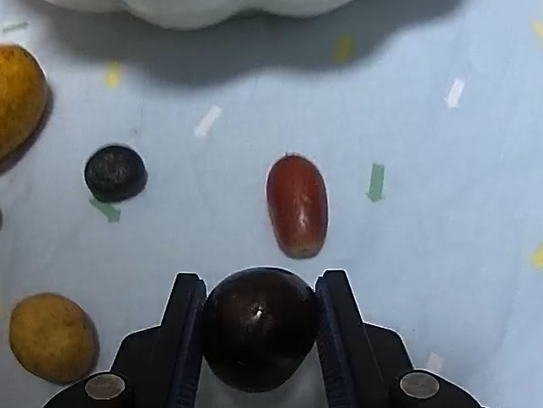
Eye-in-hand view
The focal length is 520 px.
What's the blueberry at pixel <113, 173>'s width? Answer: 2.1 centimeters
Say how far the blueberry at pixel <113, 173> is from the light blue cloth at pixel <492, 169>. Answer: 13.3 centimeters
